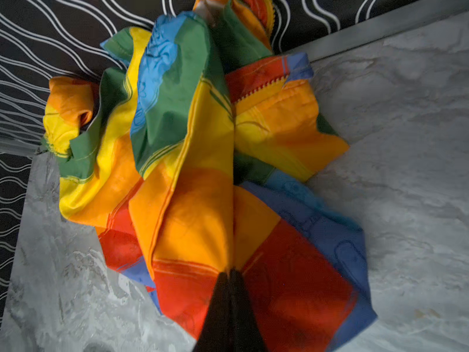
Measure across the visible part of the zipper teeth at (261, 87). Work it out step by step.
Actual span ~ 4.0 cm
Opposite edges: (236, 100), (285, 75)
Apparent span = sqrt((285 - 236)**2 + (100 - 75)**2) = 55 px
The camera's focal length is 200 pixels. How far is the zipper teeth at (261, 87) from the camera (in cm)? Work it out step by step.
Distance from the camera = focal length * actual span / apparent span = 200 * 4.0 / 55 = 14.5 cm
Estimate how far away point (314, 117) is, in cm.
14.1
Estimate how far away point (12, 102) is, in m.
0.367
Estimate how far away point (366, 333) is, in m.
0.136
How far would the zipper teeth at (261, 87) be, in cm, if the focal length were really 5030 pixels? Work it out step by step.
Distance from the camera = focal length * actual span / apparent span = 5030 * 4.0 / 55 = 365.8 cm
